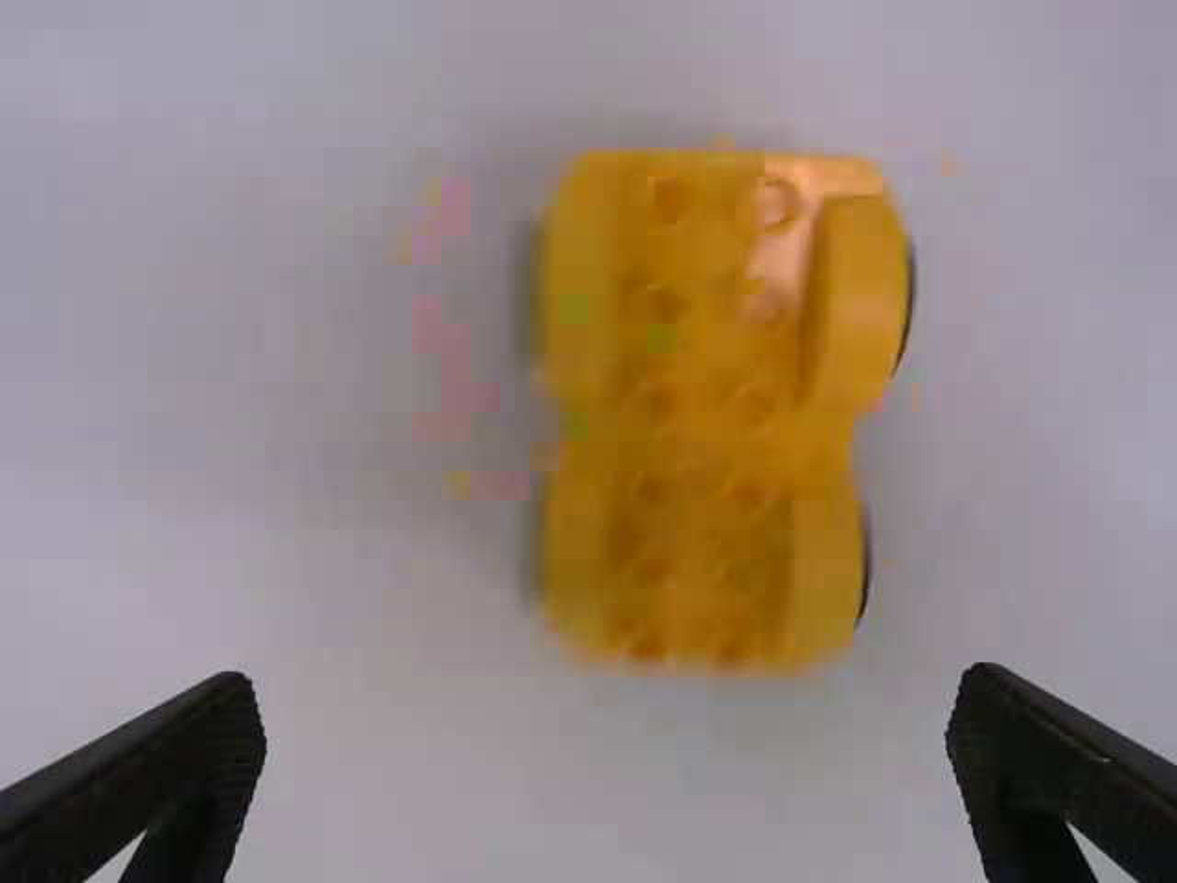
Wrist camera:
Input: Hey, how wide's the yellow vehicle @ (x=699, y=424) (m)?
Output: I'd put it at 0.050 m.
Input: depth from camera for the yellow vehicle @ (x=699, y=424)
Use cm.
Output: Approximately 11.7 cm.
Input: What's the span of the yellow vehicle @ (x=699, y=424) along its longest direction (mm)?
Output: I'd put the yellow vehicle @ (x=699, y=424) at 88 mm.
